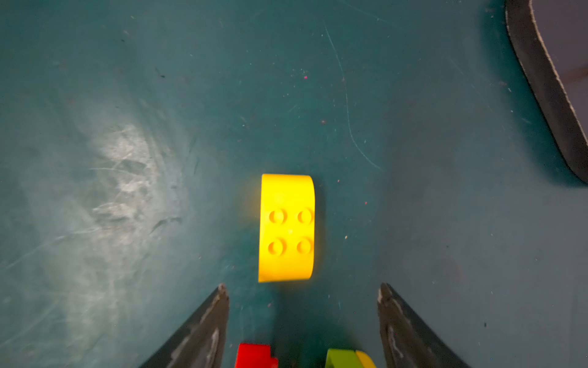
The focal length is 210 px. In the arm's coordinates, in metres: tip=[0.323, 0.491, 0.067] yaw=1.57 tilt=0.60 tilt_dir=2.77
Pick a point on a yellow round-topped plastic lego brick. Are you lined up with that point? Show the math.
Yellow round-topped plastic lego brick: at (286, 227)
Spot straight below the gripper: (289, 279)
Offset right in the image: about -0.003 m
Offset up in the image: about 0.028 m
Image right, in the arm's axes = (cos(yaw), sin(yaw)) = (cos(1.57), sin(1.57)) = (0.001, 1.000)
Image up, in the arm's axes = (-sin(yaw), cos(yaw)) = (-1.000, 0.001)
Move = offset right * image right + offset up * image up = -0.003 * (0.001, 1.000) + 0.028 * (-1.000, 0.001) = (-0.028, -0.003) m
Target = tip + move = (0.323, 0.491) + (-0.028, -0.003) = (0.295, 0.488) m
Length of the move = sqrt((-0.028)^2 + (-0.003)^2) = 0.028 m
Lined up (within 0.02 m)? 0.028 >= 0.02, so no
